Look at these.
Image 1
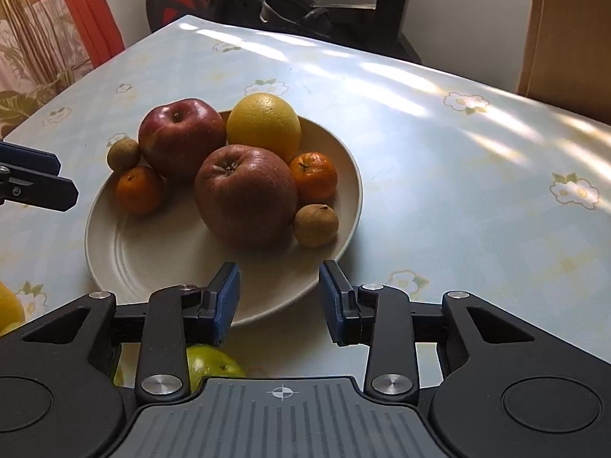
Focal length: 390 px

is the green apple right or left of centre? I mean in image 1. left
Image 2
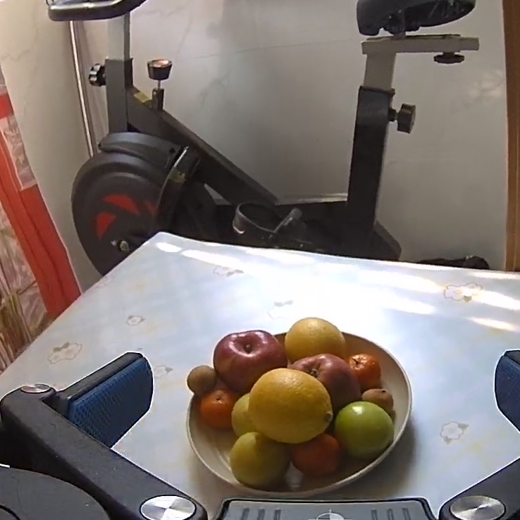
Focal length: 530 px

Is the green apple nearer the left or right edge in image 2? right
